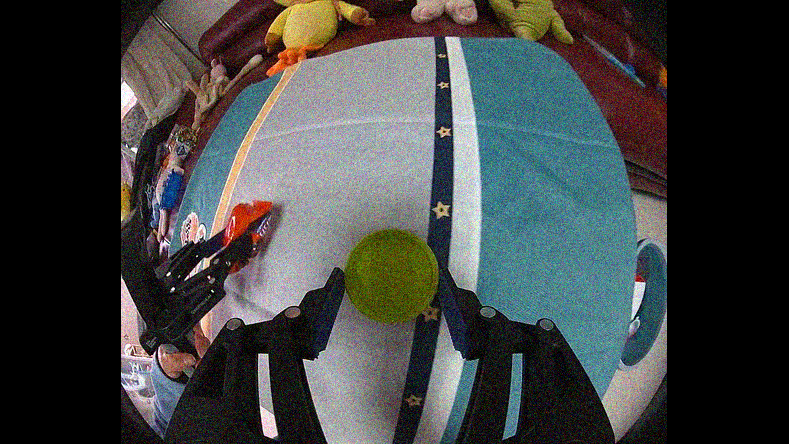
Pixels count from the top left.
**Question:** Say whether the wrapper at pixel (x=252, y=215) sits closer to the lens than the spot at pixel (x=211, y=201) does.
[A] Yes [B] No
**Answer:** A

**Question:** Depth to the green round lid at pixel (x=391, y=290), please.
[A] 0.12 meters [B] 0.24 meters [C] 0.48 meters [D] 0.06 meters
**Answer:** A

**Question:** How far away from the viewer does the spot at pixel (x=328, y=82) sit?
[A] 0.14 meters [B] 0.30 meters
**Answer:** B

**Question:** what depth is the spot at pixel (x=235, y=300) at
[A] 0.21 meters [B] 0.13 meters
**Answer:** A

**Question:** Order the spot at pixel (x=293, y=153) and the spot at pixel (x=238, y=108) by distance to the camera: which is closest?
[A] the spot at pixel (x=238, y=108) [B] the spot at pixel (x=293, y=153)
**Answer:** B

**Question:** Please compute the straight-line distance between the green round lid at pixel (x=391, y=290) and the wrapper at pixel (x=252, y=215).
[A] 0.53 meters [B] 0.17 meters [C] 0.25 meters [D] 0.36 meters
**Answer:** B

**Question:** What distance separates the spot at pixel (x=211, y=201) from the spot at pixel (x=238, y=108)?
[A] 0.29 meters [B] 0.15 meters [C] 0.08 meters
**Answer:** A

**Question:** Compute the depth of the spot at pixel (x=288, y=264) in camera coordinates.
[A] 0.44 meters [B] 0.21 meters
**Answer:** B

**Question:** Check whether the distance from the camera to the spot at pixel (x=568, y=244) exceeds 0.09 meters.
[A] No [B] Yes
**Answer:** B

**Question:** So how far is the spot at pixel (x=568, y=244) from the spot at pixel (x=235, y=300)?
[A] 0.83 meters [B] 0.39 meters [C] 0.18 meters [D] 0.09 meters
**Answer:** B

